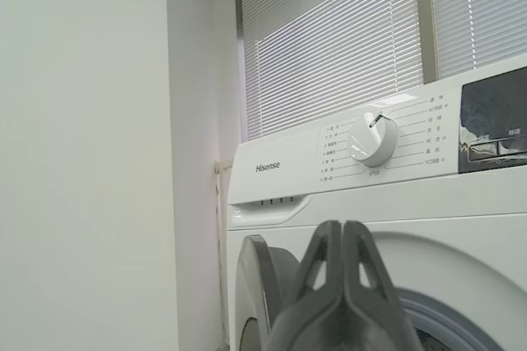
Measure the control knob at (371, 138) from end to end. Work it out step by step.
Real size ≈ 5.1 cm
Endpoints: (360, 161), (383, 116)
Size in the image = sqrt((383 - 360)^2 + (161 - 116)^2) = 51 px
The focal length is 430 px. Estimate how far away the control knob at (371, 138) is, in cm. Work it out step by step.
Distance = focal length * real size / size in the image = 430 * 5.1 / 51 = 43.0 cm
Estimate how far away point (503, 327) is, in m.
0.33
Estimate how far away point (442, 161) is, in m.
0.38
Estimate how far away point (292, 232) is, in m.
0.50
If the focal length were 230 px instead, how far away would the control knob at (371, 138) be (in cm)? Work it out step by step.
Distance = focal length * real size / size in the image = 230 * 5.1 / 51 = 23.0 cm
